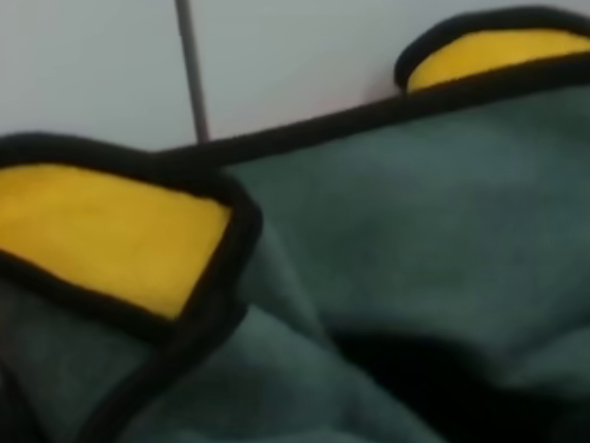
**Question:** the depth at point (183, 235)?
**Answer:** 0.346 metres

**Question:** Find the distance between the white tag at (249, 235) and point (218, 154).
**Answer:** White tag not visible

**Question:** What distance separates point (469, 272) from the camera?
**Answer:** 0.359 metres

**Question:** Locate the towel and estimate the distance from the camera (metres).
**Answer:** (395, 330), 0.351 metres

